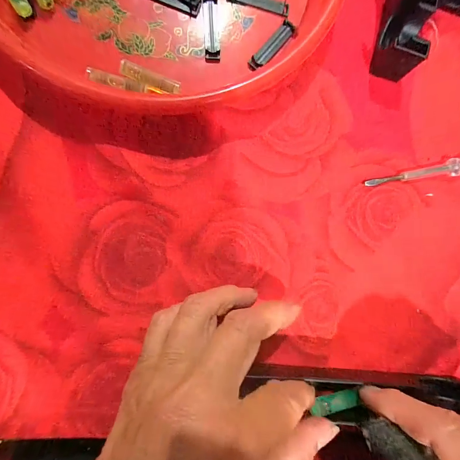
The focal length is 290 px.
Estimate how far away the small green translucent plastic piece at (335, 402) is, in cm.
17.3
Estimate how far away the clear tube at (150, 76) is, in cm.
19.3
